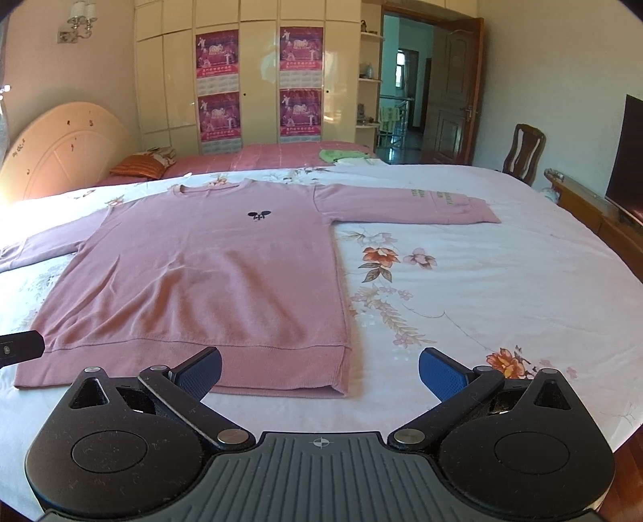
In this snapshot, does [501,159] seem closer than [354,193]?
No

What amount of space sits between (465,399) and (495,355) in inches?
9.64

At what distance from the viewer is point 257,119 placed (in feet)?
7.85

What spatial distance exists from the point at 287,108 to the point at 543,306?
2648 mm

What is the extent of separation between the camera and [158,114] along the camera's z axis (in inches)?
84.41

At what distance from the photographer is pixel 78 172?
131.6 centimetres

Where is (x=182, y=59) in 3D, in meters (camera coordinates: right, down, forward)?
(-1.213, -1.910, 1.894)

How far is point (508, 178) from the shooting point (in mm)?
761

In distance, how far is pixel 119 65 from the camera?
158.1 cm

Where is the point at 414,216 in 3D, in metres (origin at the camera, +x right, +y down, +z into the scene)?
(0.163, -0.109, 0.506)

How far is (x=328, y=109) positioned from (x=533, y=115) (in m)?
1.84

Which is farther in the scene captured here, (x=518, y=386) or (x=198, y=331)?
(x=198, y=331)

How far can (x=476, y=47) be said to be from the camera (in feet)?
6.58

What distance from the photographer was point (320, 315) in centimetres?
30.9

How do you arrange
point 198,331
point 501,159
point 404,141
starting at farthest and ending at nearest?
1. point 404,141
2. point 501,159
3. point 198,331

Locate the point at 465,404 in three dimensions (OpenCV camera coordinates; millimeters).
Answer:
(38, 33, 68)

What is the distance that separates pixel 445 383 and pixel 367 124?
311.3 cm

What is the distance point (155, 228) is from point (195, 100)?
94.67 inches

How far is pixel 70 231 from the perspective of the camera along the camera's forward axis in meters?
0.48

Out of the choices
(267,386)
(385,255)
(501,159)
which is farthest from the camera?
(501,159)

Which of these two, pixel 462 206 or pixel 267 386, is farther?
pixel 462 206

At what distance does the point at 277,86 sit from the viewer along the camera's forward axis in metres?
2.24

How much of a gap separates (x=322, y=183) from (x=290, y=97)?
2.21 meters
